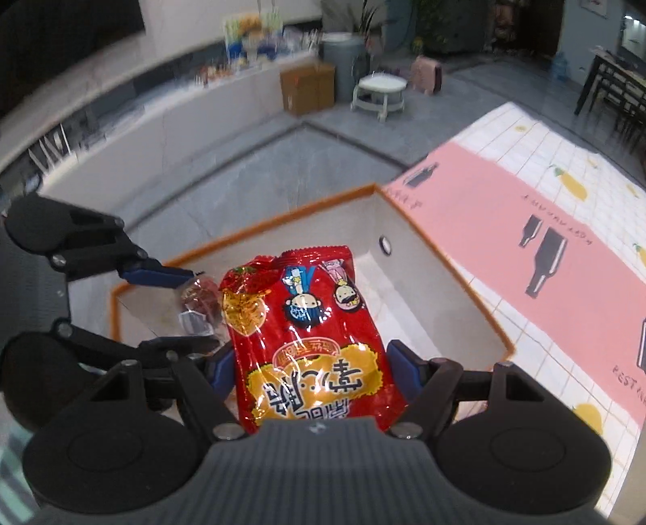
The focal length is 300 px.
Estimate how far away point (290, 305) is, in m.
0.132
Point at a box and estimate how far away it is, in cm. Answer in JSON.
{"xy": [308, 86], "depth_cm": 134.5}
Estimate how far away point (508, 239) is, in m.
0.395
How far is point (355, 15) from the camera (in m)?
1.472
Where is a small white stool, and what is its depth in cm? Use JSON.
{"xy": [384, 84], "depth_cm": 131.1}
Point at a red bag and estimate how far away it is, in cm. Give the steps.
Location: (310, 356)
Edges: (236, 356), (377, 333)
Span in pixels = sqrt((377 - 236)**2 + (356 - 333)**2) = 143 px
Actual span ~ 6.2 cm
Distance from the camera = focal length * actual span / span in pixels = 300 * 6.2 / 143 = 13.0 cm
